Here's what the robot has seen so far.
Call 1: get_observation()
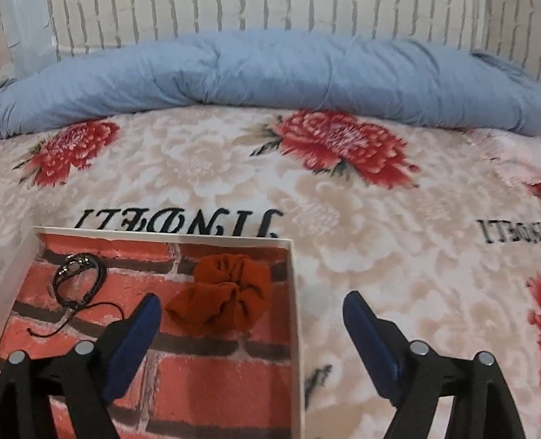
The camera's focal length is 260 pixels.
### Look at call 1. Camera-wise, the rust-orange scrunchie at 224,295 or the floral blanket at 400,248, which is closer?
rust-orange scrunchie

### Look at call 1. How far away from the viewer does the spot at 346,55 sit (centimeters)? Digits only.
51.6

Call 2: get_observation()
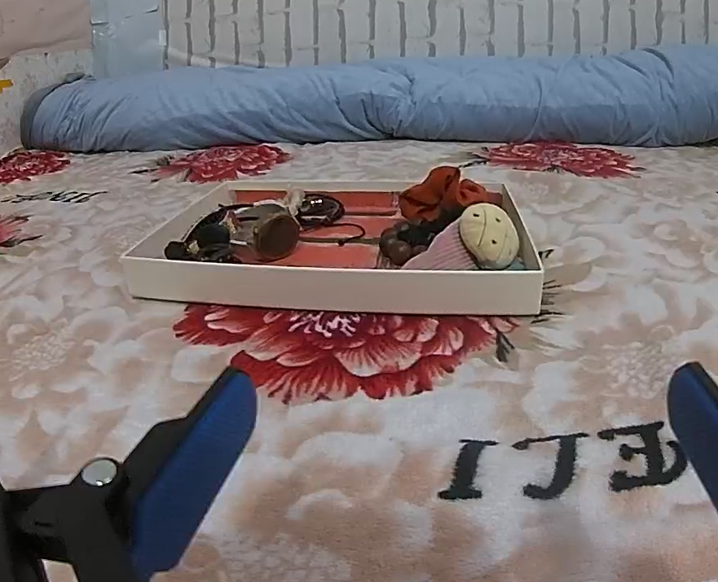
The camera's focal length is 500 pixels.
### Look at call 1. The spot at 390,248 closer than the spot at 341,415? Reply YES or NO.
NO

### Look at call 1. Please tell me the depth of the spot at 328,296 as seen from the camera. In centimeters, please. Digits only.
24.7

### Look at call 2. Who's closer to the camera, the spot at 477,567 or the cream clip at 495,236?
spot at 477,567

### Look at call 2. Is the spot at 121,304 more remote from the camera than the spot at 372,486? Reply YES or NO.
YES

